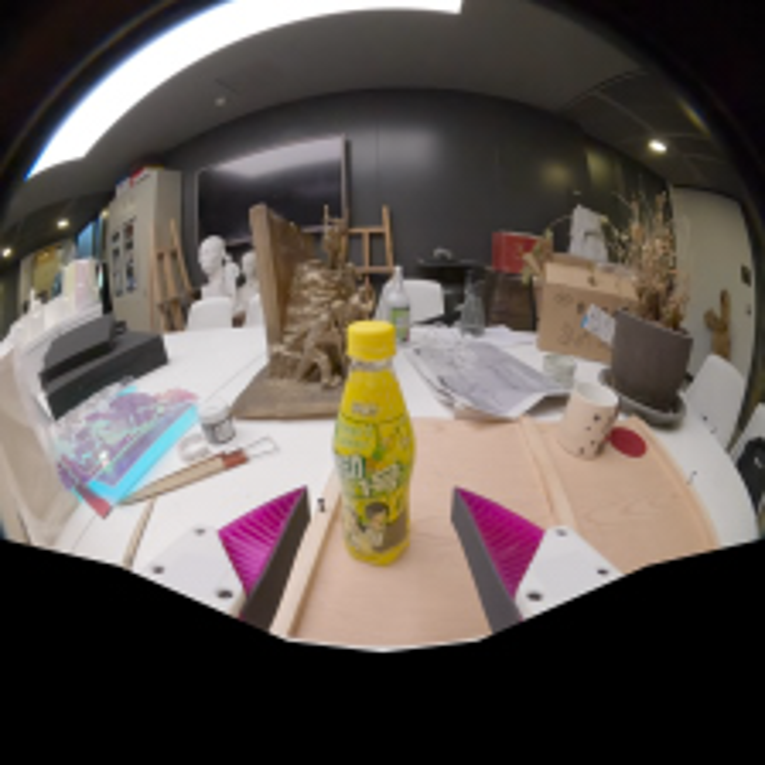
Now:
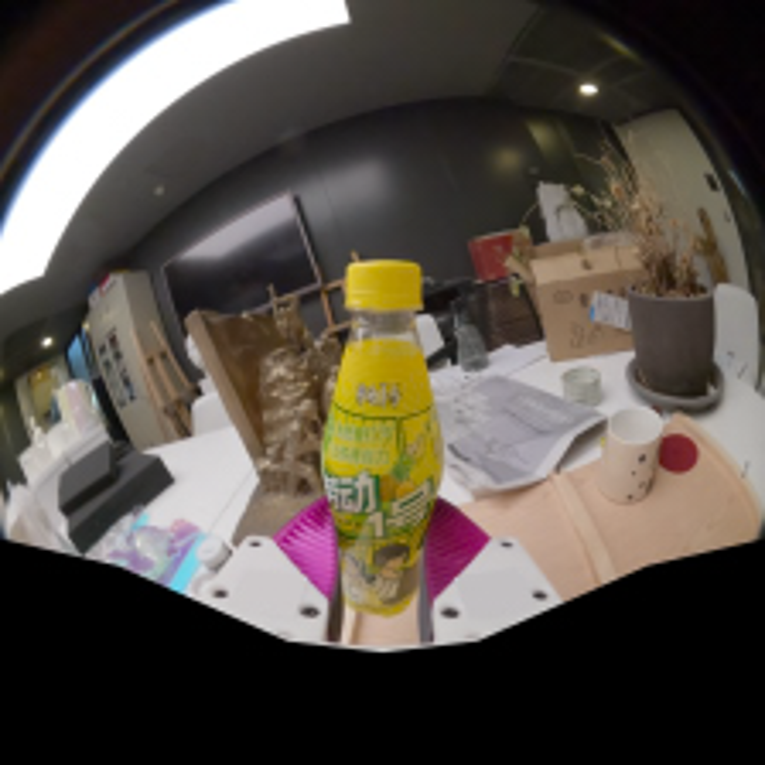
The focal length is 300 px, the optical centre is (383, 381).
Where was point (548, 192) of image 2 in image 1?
[582, 216]
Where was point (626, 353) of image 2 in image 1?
[604, 364]
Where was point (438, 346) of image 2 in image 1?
[439, 313]
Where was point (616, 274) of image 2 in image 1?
[614, 297]
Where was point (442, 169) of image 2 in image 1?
[492, 160]
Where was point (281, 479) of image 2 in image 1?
[290, 366]
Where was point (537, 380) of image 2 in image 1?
[522, 357]
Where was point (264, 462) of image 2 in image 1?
[278, 347]
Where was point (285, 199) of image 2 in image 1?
[336, 141]
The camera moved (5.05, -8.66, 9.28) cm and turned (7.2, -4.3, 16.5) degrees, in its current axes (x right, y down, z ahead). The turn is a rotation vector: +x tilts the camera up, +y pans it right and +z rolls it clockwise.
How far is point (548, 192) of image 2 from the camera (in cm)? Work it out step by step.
Match in image 1: (582, 216)
Lens distortion: too large to triangulate
Depth ≈ 163.2 cm
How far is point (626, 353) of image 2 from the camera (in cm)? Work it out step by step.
Match in image 1: (604, 364)
Lens distortion: too large to triangulate
Depth ≈ 59.0 cm
